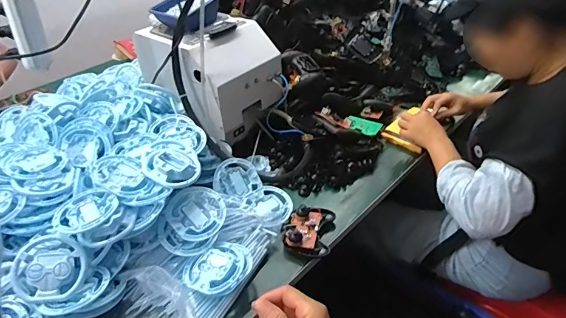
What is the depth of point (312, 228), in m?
0.757
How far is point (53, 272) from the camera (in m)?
0.607
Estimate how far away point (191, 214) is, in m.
0.728
